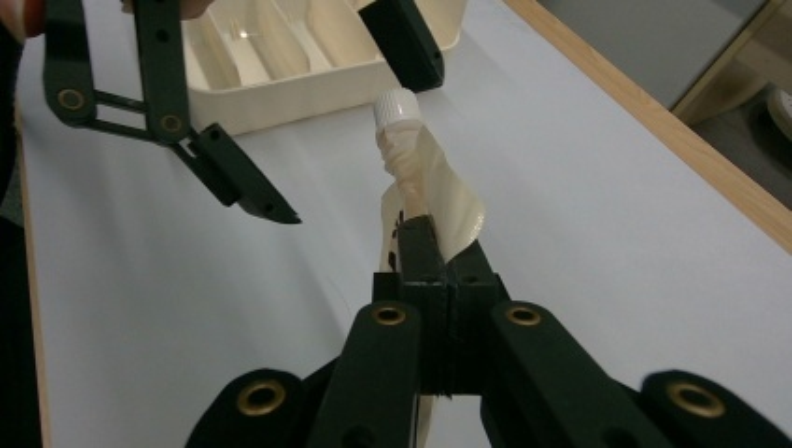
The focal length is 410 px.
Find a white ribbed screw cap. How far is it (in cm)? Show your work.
Position in the image: (396, 109)
Edge pixels: (374, 115), (417, 102)
Span in the image = sqrt((417 - 374)^2 + (115 - 102)^2) = 45 px
Physical span: about 1.6 cm
Distance = focal length * physical span / span in the image = 410 * 1.6 / 45 = 14.6 cm
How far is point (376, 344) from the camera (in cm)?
6.5
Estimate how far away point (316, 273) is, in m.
0.255
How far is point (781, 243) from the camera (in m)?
0.345
